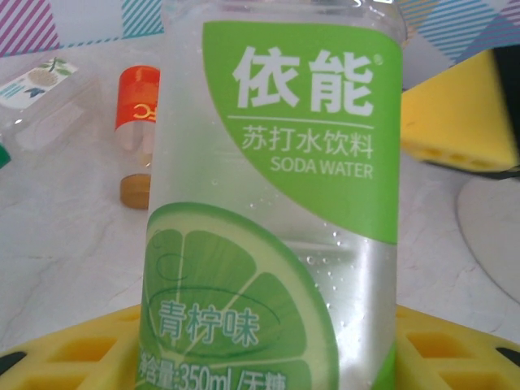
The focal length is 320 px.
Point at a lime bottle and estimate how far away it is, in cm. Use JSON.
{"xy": [270, 282], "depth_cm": 5.5}
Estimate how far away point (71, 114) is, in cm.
35.7
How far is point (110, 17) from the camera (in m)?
0.432
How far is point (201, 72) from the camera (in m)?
0.061
